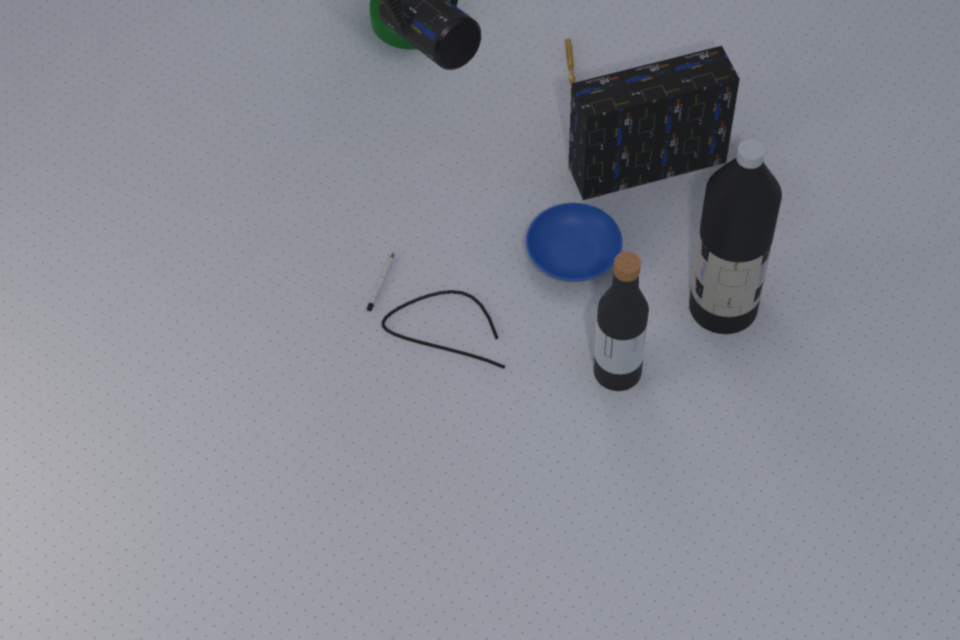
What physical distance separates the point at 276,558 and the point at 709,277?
61.5cm

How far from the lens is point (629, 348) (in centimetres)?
197.8

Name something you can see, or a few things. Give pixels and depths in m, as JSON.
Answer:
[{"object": "bottle", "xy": [734, 241], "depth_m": 1.939}]

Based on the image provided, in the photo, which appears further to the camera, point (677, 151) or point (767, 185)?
point (677, 151)

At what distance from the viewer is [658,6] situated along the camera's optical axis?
7.926ft

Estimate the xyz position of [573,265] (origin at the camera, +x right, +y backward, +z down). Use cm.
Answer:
(12.1, -215.9, -7.0)

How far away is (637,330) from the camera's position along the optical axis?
195.2cm

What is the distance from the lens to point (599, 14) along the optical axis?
7.905 feet

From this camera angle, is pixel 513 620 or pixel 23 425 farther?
pixel 23 425

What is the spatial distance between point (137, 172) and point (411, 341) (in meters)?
0.471

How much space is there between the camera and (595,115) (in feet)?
6.835

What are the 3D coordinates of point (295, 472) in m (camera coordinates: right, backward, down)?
(-0.221, -2.003, 0.183)

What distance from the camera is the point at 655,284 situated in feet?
7.037

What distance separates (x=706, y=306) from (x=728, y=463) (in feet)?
0.660

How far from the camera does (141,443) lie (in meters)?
2.030

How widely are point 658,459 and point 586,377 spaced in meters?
0.143

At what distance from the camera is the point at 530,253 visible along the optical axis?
7.027 ft

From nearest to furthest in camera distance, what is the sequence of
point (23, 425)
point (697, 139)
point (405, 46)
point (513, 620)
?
point (513, 620) → point (23, 425) → point (697, 139) → point (405, 46)
